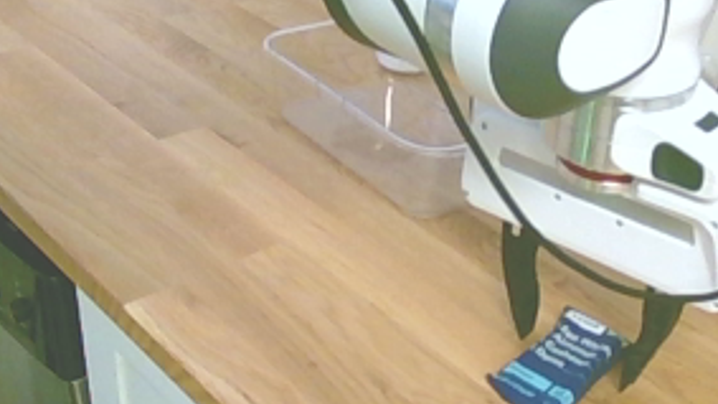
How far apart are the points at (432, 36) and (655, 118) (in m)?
0.141
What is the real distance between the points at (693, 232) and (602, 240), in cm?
6.2
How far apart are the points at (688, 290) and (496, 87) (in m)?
0.199
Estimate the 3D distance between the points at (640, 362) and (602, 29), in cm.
26.0
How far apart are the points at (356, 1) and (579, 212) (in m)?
0.194
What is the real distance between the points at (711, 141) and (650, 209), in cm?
5.9
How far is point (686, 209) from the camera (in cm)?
55.3
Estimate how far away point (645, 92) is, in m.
0.529
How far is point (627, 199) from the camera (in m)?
0.587
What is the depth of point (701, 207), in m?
0.543
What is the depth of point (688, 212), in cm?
55.6
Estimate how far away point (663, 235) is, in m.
0.579
